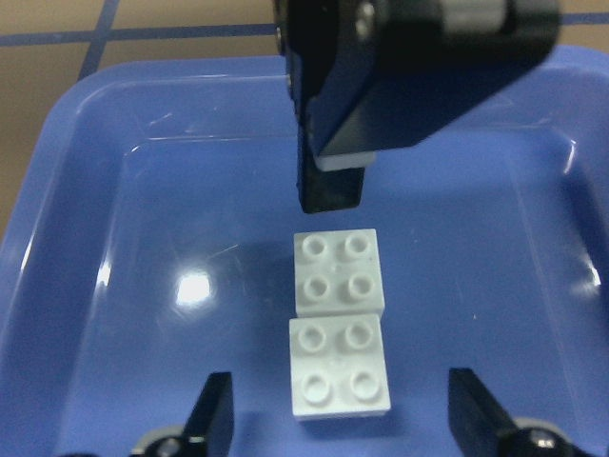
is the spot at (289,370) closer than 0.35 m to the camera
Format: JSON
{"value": true}
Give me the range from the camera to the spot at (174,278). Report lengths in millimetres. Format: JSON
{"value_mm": 188}
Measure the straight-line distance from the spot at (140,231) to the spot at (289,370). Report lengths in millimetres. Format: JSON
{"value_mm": 92}
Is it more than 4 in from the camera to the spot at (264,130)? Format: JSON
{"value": true}
